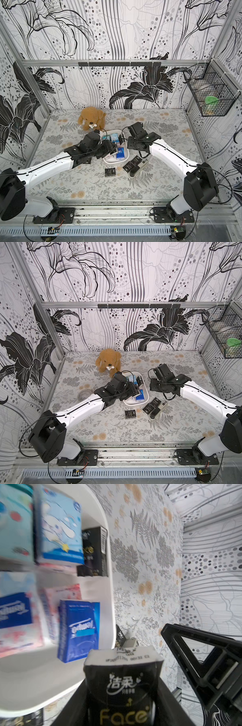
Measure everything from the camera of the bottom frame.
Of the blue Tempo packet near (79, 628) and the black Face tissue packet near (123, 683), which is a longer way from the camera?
The blue Tempo packet.
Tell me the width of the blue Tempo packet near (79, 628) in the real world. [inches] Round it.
2 in.
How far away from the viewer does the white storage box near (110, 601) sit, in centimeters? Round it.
22 cm.
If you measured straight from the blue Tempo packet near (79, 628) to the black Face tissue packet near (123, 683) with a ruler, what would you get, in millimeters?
123 mm.
